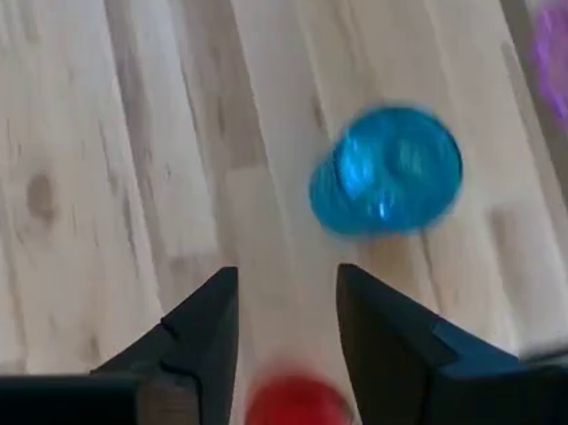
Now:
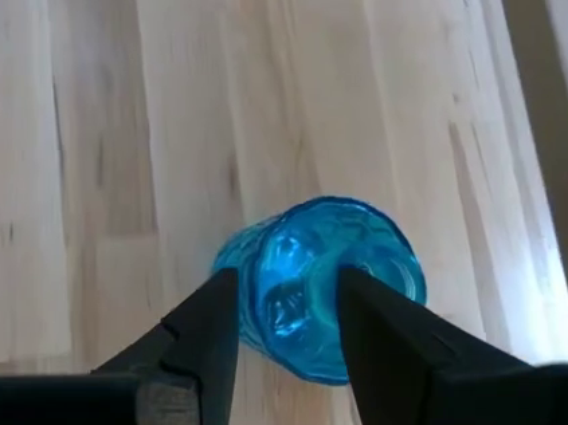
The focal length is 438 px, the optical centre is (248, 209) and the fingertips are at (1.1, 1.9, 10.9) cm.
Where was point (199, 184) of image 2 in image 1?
[293, 121]
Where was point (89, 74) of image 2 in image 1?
[203, 52]
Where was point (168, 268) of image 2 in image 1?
[278, 184]
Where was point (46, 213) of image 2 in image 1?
[189, 155]
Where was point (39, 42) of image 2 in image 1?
[168, 40]
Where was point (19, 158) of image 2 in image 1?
[166, 120]
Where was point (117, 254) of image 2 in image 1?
[240, 179]
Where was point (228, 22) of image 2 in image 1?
out of view
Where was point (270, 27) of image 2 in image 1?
out of view
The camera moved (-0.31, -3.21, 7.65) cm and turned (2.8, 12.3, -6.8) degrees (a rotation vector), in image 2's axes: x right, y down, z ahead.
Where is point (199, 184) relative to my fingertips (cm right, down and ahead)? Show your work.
Match in image 1: (293, 121)
Lens distortion: small
Without the rotation = (293, 121) rotated by (-2.8, -12.3, 6.8) degrees = (208, 144)
Shift in y = 144 − 184 = -40 px
Pixels from centre = 144 − 209 = -65 px
Depth = (focal length × move down − pixels from centre × move ahead) ÷ shift = (438 × (-3.21) − (-65) × 7.65) ÷ (-40) = (-1405.98 − (-497.25)) ÷ (-40) = -908.73 ÷ (-40) = 22.7 cm
Right of the camera = (x − centre x) × depth ÷ focal length = (199 − 248) × 22.7 ÷ 438 = -2.5 cm
Down from the camera = (y − centre y) × depth ÷ focal length = (184 − 209) × 22.7 ÷ 438 = -1.3 cm
Offset = (right, down, depth) − fingertips = (-2.5, -1.3, 22.7) − (1.1, 1.9, 10.9) = (-3.6, -3.2, 11.8) cm
Would closing now pinch that exact spot? no
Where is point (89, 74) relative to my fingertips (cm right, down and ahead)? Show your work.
Match in image 1: (203, 52)
Lens distortion: small
Without the rotation = (203, 52) rotated by (-2.8, -12.3, 6.8) degrees = (125, 60)
Shift in x = 125 − 89 = 36 px
Pixels from centre = 125 − 248 = -123 px
Depth = (focal length × move right − pixels from centre × move ahead) ÷ shift = (438 × (-0.31) − (-123) × 7.65) ÷ 36 = (-135.78 − (-940.95)) ÷ 36 = 805.17 ÷ 36 = 22.4 cm
Right of the camera = (x − centre x) × depth ÷ focal length = (89 − 248) × 22.4 ÷ 438 = -8.1 cm
Down from the camera = (y − centre y) × depth ÷ focal length = (74 − 209) × 22.4 ÷ 438 = -6.9 cm
Offset = (right, down, depth) − fingertips = (-8.1, -6.9, 22.4) − (1.1, 1.9, 10.9) = (-9.2, -8.8, 11.5) cm
Would closing now pinch that exact spot? no
